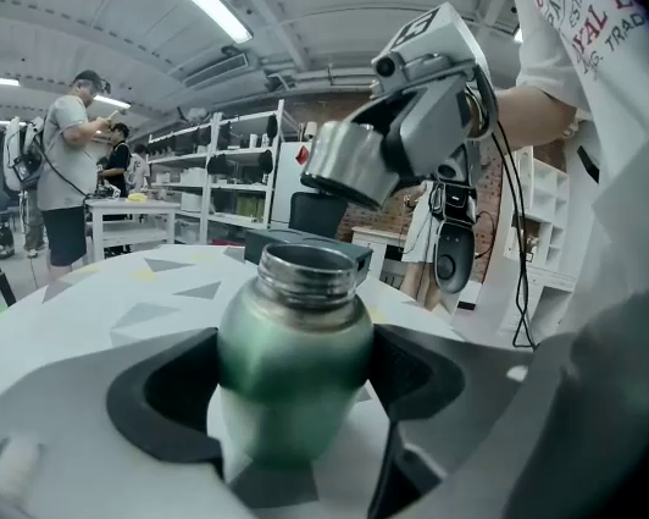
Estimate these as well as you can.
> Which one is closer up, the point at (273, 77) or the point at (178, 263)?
The point at (178, 263).
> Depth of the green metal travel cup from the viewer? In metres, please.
0.07 meters.
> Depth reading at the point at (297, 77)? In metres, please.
1.63 meters.
